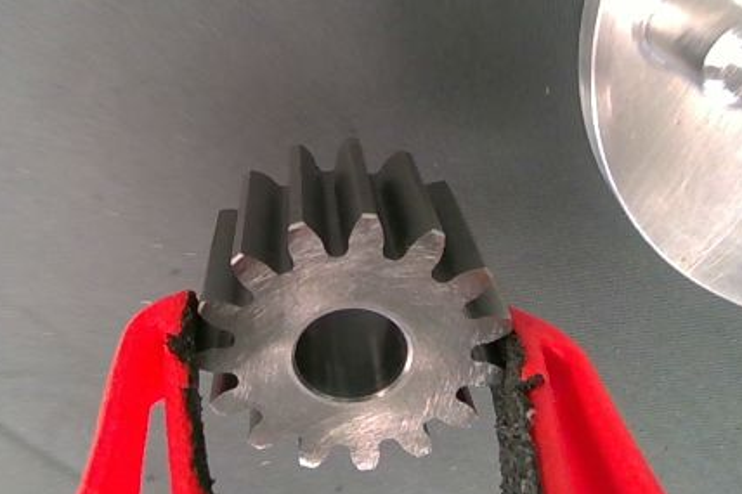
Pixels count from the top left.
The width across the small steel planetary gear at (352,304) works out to 39 mm.
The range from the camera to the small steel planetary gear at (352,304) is 85 mm.
